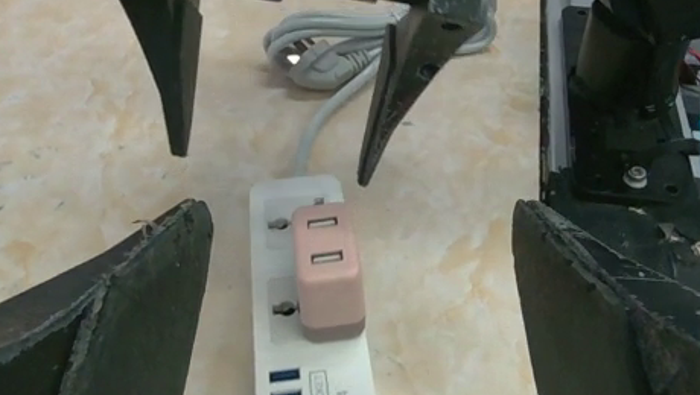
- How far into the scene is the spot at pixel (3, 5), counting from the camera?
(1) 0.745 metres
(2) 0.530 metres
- (2)
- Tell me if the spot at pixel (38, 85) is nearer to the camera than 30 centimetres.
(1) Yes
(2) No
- (2)
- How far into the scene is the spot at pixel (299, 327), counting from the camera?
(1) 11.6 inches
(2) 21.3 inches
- (1)
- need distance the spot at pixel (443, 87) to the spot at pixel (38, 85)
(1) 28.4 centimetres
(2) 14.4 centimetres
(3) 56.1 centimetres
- (1)
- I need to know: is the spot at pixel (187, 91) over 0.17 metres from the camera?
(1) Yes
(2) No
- (1)
